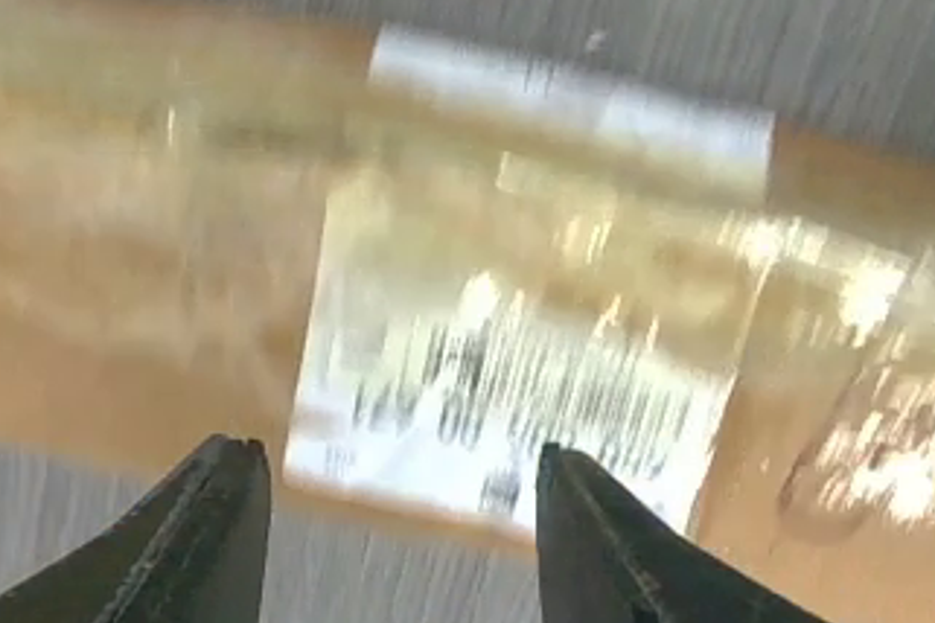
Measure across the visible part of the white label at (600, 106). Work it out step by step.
True span ~ 7.5 cm
Edge pixels: (378, 46), (766, 152)
Apparent span = sqrt((766 - 378)**2 + (152 - 46)**2) = 402 px
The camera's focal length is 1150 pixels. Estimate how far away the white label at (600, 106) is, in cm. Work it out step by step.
Depth = focal length * true span / apparent span = 1150 * 7.5 / 402 = 21.5 cm
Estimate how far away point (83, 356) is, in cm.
21.2
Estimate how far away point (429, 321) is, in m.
0.203
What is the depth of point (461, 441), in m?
0.211
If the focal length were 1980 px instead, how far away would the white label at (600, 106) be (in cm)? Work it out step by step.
Depth = focal length * true span / apparent span = 1980 * 7.5 / 402 = 36.9 cm
